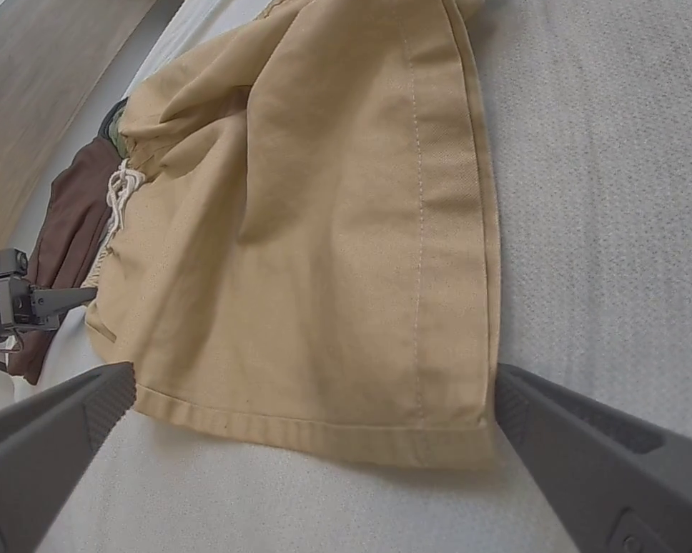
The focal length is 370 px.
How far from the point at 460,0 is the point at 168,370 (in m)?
0.218

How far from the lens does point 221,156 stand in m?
0.193

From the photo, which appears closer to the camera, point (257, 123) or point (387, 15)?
point (387, 15)

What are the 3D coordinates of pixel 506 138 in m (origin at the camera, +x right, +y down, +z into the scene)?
(0.058, -0.046, 0.121)

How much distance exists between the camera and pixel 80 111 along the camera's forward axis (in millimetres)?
817

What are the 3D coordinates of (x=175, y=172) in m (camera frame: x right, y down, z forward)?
(-0.129, -0.075, 0.254)

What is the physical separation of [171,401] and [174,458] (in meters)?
0.034

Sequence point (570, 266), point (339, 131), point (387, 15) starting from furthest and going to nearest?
1. point (339, 131)
2. point (387, 15)
3. point (570, 266)

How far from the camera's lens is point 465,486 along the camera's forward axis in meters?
0.099

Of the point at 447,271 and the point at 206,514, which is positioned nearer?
the point at 447,271

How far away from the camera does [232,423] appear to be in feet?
0.531

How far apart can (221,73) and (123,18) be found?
113.3 centimetres

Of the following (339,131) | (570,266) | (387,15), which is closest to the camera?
(570,266)

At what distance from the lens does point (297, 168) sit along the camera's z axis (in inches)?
6.33

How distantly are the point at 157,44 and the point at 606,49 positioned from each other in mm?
1148

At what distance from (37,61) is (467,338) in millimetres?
1219

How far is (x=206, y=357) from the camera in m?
0.183

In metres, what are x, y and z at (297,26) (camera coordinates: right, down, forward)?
(-0.019, -0.106, 0.134)

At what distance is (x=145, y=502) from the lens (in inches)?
7.25

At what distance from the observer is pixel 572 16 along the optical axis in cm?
11.0

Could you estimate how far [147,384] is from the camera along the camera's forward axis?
176mm

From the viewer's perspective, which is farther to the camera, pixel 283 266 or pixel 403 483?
pixel 283 266

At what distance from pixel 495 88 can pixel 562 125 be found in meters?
0.035
